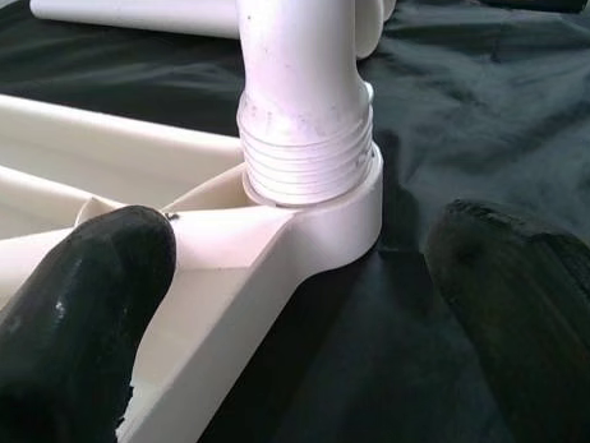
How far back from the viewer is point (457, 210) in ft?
0.309

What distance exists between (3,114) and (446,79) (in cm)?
27.1

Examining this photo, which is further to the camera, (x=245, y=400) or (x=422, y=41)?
(x=422, y=41)

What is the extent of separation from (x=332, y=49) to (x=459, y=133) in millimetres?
123

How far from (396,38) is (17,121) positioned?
0.819ft

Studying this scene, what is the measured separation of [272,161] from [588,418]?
134 mm

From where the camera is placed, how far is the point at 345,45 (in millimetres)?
162

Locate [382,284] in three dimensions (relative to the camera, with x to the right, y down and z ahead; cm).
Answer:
(3.3, 2.3, 19.9)

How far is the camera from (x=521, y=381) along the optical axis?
0.076m

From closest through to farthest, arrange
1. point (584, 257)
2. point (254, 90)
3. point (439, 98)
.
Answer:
point (584, 257)
point (254, 90)
point (439, 98)

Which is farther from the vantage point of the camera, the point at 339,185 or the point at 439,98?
the point at 439,98

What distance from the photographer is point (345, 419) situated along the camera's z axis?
0.538 feet

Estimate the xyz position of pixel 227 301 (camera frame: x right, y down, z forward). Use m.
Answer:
(-0.023, 0.027, 0.175)

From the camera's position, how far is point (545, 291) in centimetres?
7.0

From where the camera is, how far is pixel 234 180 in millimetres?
209

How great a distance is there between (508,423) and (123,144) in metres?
0.230

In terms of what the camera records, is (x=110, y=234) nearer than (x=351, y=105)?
Yes

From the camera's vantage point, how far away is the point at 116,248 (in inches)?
2.95

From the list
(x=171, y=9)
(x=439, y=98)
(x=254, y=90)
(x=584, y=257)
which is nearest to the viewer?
(x=584, y=257)

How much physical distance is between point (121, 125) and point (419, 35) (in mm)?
205

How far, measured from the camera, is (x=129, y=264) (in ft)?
0.247

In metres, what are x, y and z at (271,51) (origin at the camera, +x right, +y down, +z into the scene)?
(-0.007, -0.052, 0.156)

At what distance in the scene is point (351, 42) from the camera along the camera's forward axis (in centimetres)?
16.5
